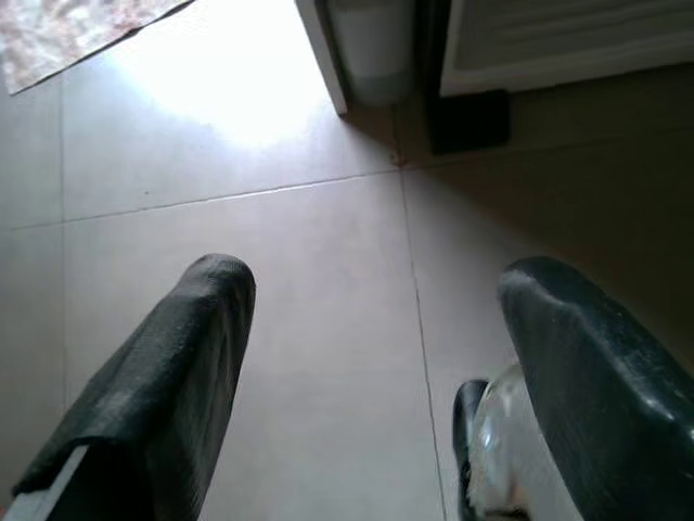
Q1. Guess how far the tiled floor at pixel (304, 250) is from the lens. No need to be exact.
A1. 0.66 metres

Q2. Would the point at (125, 194) be more than 1 metre from the camera in this shot?
A2. no

Q3. Give the depth of the point at (307, 207) relative to the camera. No need to be exact.
A3. 0.67 metres

Q4. Need to know the nearer one: the point at (557, 341) or the point at (132, 109).
A4. the point at (557, 341)

Q5. The point at (72, 236) is how far from the tiled floor at pixel (304, 250)? No need to be exact.
A5. 0.43 metres

Q6. the camera and the point at (72, 236) more than 0.4 metres apart?
A6. yes

Q7. In this picture, how far from the camera is the point at (9, 252)? No need to be exact.
A7. 0.79 metres

